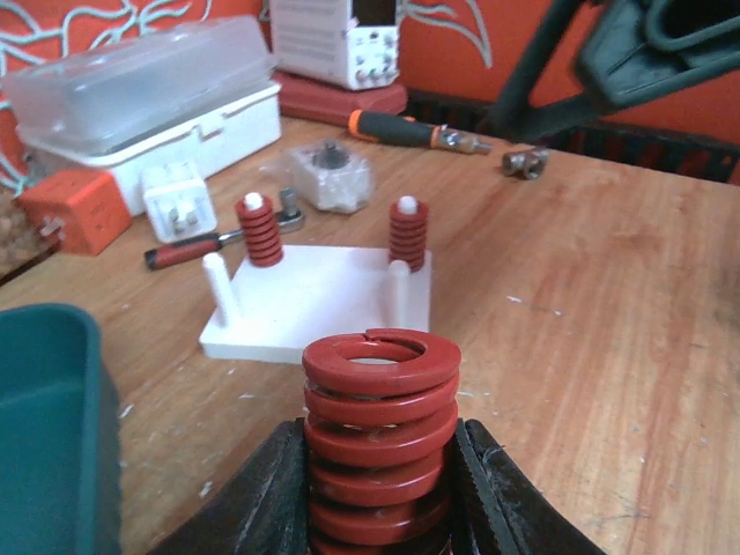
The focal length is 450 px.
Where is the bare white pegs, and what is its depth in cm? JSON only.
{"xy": [221, 290], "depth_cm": 29.8}
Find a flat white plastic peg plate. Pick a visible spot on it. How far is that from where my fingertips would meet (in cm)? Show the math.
Where the fingertips would meet: at (381, 441), depth: about 9.5 cm
Flat white plastic peg plate: at (313, 303), depth: about 34.0 cm
Forward = object depth - fingertip depth = 34.0 - 9.5 = 24.5 cm
Right of the fingertips: about -4.9 cm
Down from the fingertips: about -1.8 cm
Straight-line distance = sqrt(forward^2 + right^2 + down^2) = sqrt(24.5^2 + (-4.9)^2 + (-1.8)^2) = 25.0 cm
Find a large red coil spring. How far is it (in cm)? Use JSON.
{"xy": [380, 429], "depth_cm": 7.3}
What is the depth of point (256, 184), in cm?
52.5
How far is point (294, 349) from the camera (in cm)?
30.7
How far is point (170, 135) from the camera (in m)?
0.469
